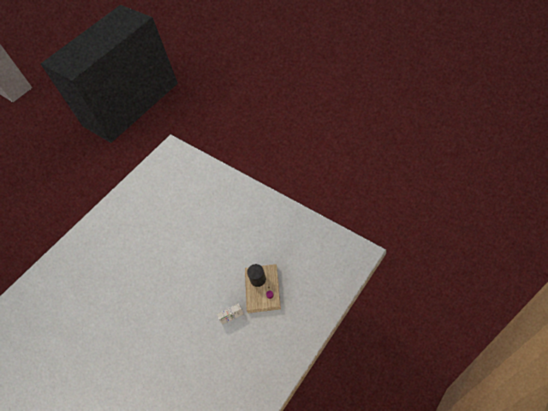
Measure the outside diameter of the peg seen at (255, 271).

4.0 centimetres

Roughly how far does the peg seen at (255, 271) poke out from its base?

4.5 centimetres

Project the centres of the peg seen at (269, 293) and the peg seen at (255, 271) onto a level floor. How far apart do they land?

5.2 centimetres

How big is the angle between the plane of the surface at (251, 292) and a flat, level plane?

0 degrees

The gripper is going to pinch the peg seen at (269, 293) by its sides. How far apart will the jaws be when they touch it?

1.7 centimetres

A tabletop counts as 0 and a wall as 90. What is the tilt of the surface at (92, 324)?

0 degrees

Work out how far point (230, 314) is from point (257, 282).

9.6 centimetres

